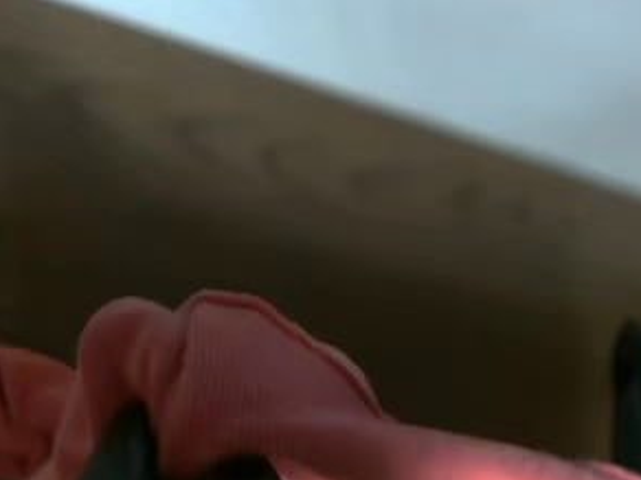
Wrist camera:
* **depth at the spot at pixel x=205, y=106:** 676 millimetres
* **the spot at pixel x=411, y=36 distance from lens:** 706 millimetres
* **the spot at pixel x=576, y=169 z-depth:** 944 millimetres
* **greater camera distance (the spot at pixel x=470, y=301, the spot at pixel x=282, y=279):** the spot at pixel x=470, y=301
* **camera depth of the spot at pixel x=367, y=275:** 709 millimetres
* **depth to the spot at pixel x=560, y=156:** 929 millimetres
